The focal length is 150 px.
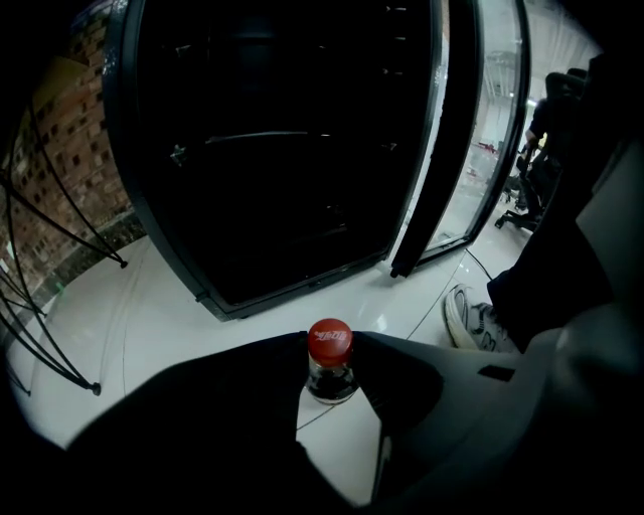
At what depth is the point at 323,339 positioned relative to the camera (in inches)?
3.31

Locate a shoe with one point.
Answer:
(474, 317)

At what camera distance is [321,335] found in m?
0.086

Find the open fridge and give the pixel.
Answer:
(282,141)

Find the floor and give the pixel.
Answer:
(181,312)

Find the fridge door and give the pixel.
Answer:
(452, 131)
